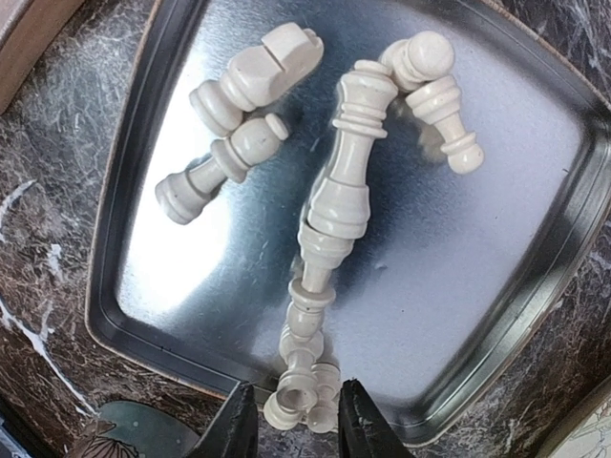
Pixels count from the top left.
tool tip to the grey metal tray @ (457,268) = 72 millimeters.
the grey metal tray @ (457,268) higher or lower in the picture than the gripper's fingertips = Higher.
